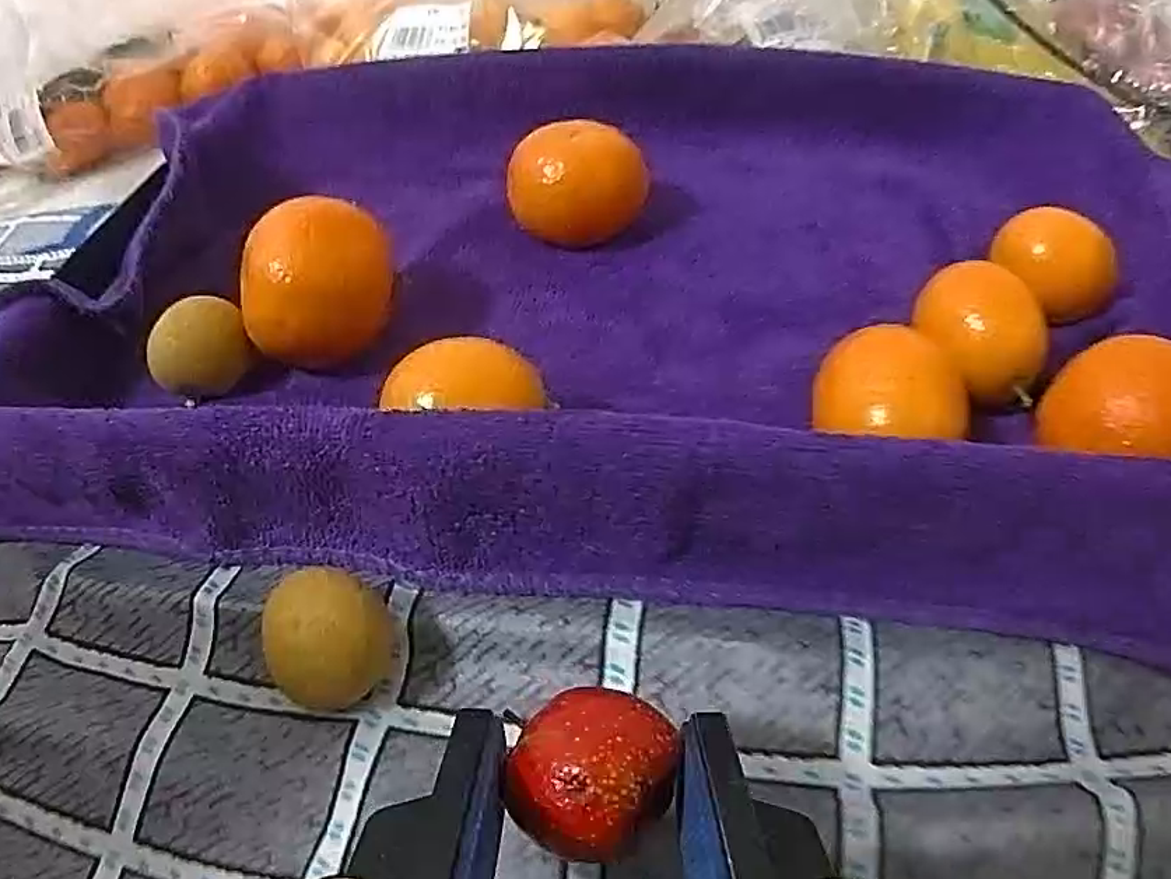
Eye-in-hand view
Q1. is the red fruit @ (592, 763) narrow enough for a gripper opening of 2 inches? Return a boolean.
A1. true

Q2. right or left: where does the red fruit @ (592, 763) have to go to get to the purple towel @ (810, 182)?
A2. right

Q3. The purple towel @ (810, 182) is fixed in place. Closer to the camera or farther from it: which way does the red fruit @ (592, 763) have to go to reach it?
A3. farther

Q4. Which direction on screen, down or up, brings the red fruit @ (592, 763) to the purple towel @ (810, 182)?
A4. up

